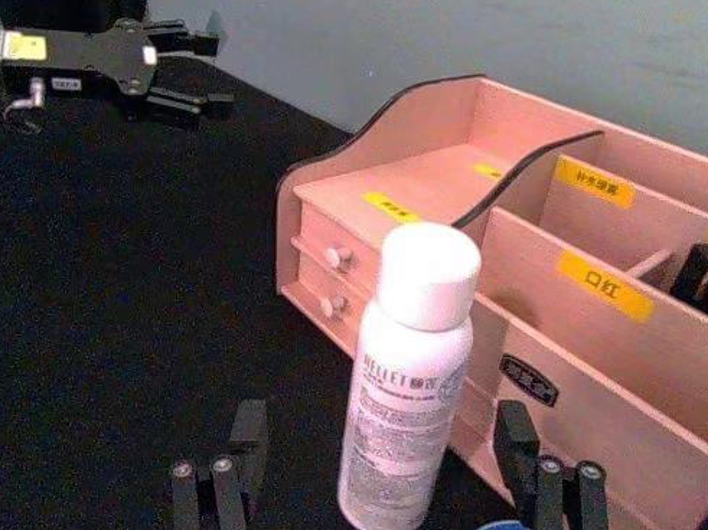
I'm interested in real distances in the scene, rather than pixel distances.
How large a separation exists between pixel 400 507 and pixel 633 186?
0.210 meters

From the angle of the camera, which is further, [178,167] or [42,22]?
[42,22]

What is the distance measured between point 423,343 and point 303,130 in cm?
51.9

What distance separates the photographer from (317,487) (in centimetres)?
28.1

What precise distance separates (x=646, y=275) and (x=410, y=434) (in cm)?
15.6

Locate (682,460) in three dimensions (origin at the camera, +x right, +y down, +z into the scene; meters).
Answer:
(0.122, 0.072, 0.212)

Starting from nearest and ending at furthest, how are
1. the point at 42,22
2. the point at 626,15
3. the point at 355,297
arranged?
the point at 355,297 → the point at 626,15 → the point at 42,22

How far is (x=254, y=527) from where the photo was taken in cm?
26.2

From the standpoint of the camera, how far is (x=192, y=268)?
419 mm

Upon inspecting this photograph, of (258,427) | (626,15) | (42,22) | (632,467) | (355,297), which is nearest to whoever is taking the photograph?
(258,427)

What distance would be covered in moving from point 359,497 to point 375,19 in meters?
0.504

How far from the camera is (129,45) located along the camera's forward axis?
402 millimetres

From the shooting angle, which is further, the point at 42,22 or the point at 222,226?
the point at 42,22

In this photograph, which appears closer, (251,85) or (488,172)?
(488,172)

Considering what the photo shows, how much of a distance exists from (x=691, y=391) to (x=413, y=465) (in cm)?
13.5

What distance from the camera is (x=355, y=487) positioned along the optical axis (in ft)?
0.832

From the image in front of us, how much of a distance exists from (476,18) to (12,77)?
38.0 cm

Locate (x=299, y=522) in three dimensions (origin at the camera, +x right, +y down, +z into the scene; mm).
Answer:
(-25, 118, 266)

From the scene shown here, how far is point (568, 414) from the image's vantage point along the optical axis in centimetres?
24.7

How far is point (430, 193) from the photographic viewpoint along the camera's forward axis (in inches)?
14.74

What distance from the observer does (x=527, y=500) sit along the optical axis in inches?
5.30

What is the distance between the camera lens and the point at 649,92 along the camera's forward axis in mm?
421

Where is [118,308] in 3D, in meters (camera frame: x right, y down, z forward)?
(-0.154, 0.029, 0.374)
